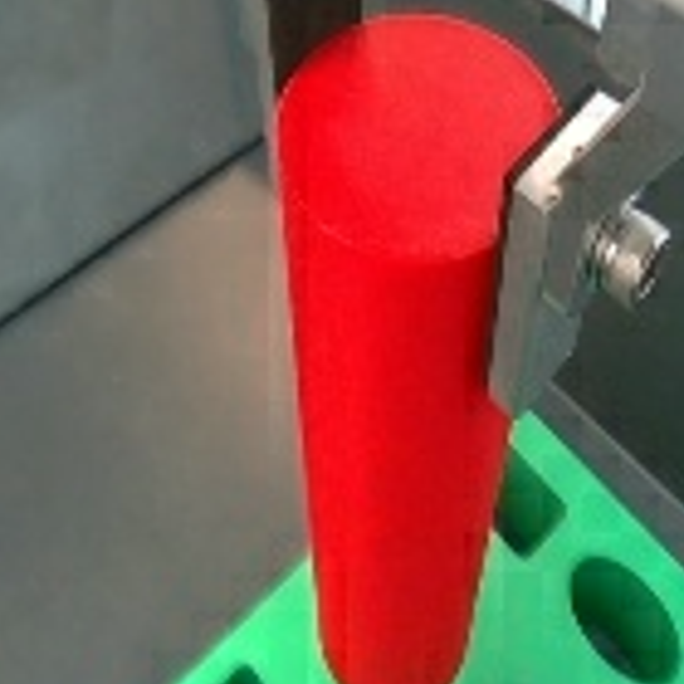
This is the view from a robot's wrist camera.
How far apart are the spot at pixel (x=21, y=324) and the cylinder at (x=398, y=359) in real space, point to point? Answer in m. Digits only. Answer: 0.434
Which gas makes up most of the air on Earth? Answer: Nitrogen
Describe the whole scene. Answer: A tall red cylinder stands upright in the middle of the view, with dark and grey gripper parts at its sides. Below it is a bright green piece with holes of different shapes, and the surroundings are mostly plain grey.
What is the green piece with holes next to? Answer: It is next to the lower part of a red cylinder, on a dark grey surface.
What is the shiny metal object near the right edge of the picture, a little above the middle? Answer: It looks like the head of a metal bolt or screw.
